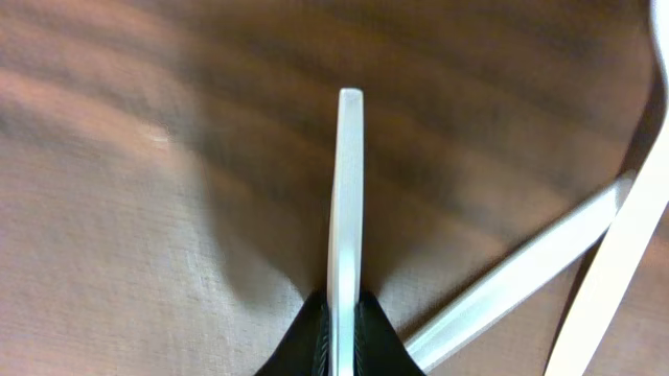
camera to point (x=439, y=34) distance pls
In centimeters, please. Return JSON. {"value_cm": 6.9}
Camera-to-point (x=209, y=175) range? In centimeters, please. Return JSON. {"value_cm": 8.0}
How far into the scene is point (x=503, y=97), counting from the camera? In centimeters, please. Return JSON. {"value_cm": 7.3}
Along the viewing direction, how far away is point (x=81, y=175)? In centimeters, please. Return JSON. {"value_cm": 8.0}
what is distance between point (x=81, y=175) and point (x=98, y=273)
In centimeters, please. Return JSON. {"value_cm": 2.8}
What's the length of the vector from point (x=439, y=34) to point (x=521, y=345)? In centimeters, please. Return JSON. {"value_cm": 9.2}
